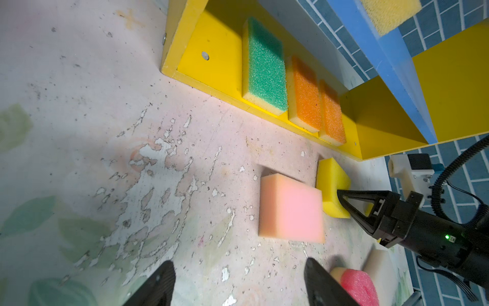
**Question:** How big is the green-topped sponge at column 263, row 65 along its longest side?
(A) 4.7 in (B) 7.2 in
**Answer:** (A)

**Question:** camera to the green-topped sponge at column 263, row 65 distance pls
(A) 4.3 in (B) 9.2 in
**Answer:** (B)

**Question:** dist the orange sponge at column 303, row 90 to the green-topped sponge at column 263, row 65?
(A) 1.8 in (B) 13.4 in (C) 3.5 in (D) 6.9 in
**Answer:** (C)

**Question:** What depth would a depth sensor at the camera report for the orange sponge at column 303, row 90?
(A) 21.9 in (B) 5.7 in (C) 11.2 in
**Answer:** (C)

